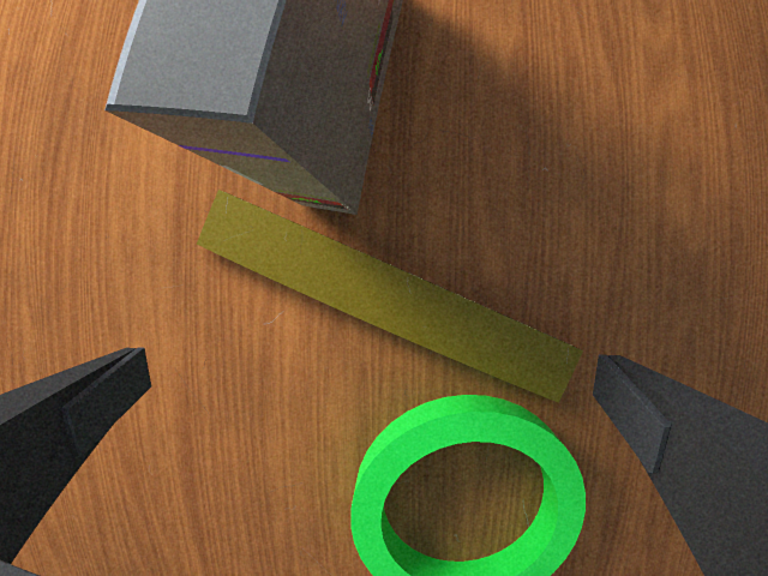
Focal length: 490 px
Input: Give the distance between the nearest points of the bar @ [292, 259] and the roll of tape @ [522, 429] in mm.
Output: approximately 9 mm
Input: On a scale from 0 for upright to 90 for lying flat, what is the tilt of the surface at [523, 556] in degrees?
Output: approximately 0°
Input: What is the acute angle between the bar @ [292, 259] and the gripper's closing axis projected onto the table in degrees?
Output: approximately 23°
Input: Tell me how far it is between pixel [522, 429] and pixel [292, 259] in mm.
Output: approximately 115 mm
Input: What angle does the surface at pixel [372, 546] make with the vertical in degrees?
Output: approximately 90°
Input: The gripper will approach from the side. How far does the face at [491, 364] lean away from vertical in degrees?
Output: approximately 90°
